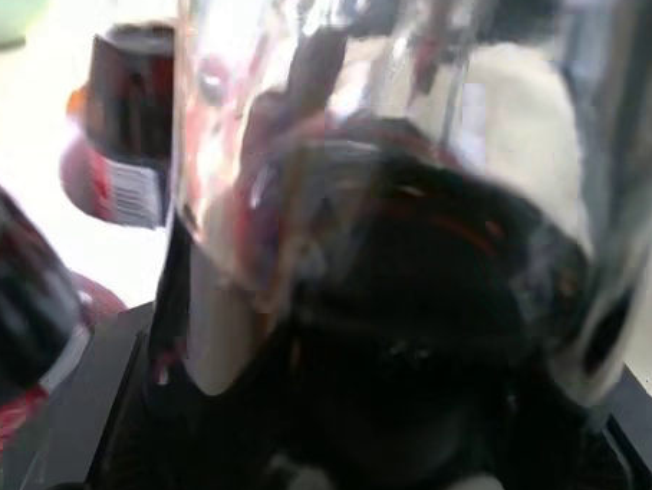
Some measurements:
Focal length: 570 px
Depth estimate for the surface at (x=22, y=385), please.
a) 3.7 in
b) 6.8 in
a)
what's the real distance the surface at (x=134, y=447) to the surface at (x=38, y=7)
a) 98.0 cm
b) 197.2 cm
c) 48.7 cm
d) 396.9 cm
c)
